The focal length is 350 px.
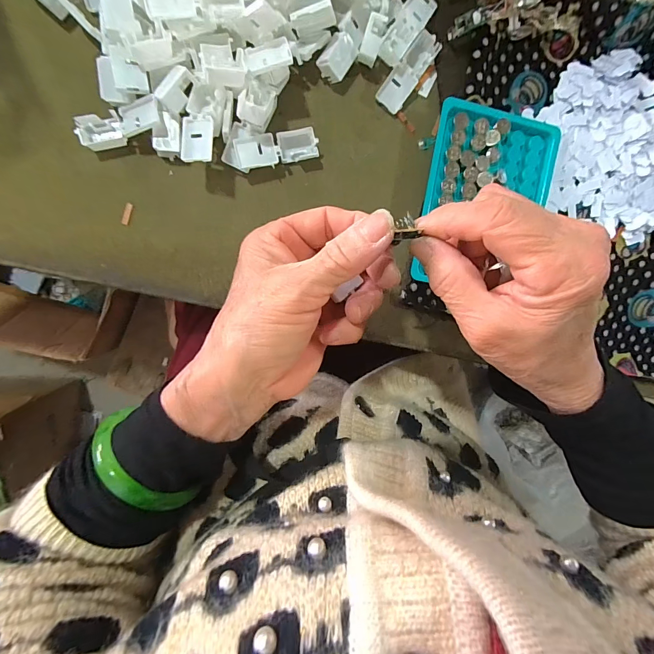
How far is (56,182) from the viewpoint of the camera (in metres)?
0.235

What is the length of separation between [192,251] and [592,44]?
1.096 ft

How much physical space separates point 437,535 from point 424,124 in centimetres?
26.6

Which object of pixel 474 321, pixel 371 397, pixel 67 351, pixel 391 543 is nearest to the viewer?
pixel 391 543

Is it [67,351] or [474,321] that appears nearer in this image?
[474,321]

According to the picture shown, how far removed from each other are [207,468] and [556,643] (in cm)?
18.1

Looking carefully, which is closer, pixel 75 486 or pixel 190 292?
pixel 75 486

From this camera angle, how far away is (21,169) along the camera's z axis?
231mm

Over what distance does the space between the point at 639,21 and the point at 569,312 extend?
266mm

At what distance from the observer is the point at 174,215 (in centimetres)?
24.5

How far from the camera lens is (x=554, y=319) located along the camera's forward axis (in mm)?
152

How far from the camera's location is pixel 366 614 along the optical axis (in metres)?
0.127

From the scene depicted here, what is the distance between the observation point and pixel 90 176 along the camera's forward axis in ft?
0.778

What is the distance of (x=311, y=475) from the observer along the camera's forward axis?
0.701ft

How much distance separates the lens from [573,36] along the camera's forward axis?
0.260 meters

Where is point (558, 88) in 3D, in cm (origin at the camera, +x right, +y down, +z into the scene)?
(17.4, -17.9, 26.2)

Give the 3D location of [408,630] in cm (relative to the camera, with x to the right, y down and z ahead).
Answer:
(2.9, 10.8, 12.4)

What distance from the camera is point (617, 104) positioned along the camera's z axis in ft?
0.871

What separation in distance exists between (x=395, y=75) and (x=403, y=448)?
0.845ft

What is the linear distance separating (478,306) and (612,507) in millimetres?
196

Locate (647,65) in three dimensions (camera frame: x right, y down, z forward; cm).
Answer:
(24.8, -20.2, 27.0)

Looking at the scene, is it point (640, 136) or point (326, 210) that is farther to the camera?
point (640, 136)

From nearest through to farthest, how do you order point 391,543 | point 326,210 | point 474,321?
point 391,543 < point 474,321 < point 326,210
